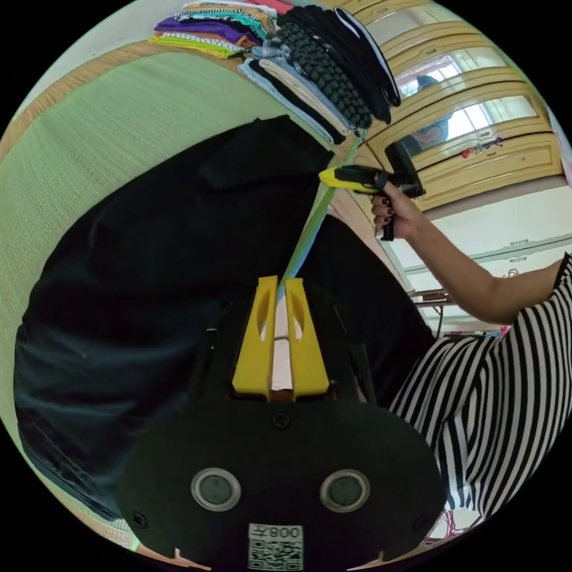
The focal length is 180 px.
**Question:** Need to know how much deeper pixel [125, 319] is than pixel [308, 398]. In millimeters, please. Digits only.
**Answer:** 86

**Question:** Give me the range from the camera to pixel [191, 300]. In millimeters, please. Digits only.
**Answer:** 195

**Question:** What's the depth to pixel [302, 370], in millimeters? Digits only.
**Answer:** 69

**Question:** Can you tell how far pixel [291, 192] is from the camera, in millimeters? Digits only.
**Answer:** 293

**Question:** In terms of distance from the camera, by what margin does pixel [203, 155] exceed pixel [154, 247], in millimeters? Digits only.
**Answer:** 44

